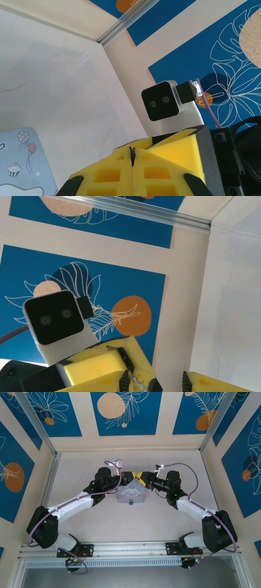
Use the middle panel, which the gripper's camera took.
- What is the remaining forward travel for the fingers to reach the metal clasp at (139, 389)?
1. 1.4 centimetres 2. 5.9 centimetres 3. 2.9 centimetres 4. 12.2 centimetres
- 1
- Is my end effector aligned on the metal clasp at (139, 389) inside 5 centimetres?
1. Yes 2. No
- 1
